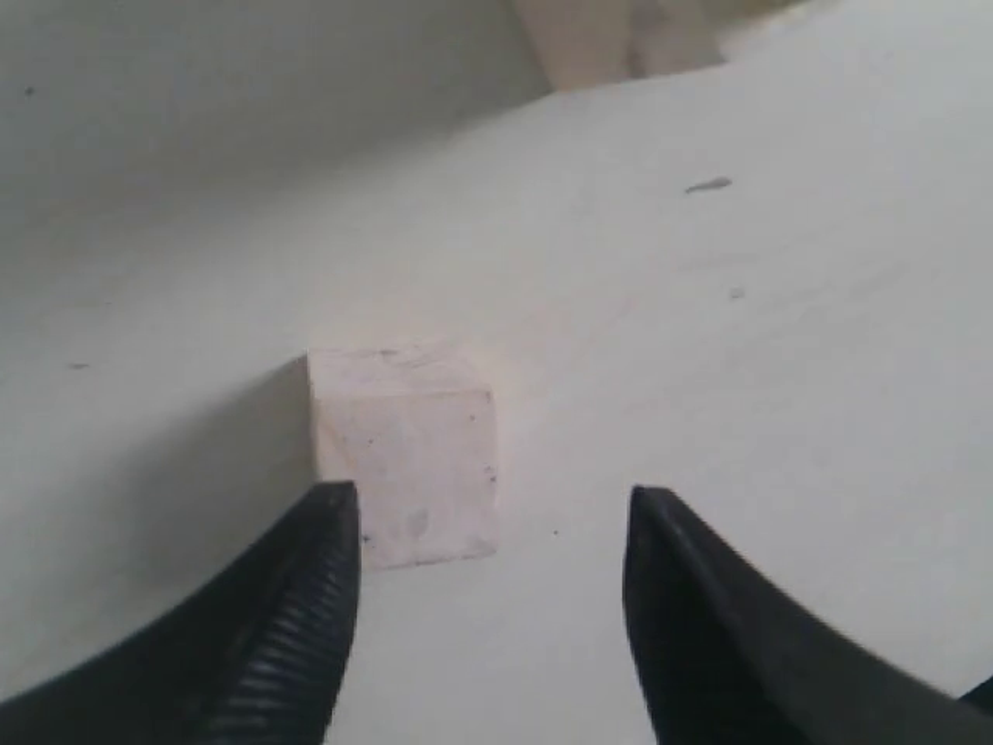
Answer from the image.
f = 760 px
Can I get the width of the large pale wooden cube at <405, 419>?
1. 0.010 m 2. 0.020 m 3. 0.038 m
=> 3
